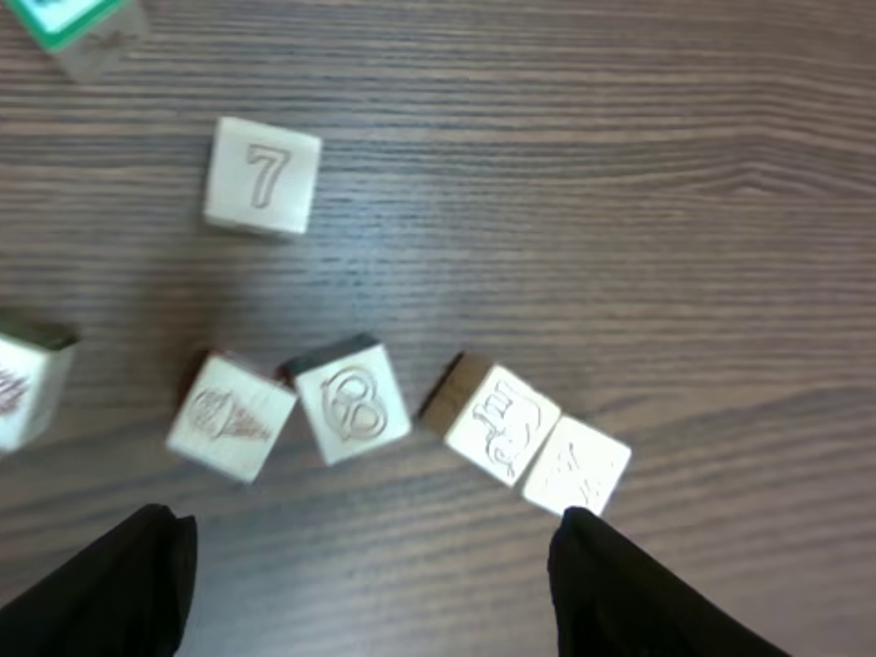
- fingertip-to-pale wooden cube at pixel x=265, y=161 distance: 0.116 m.
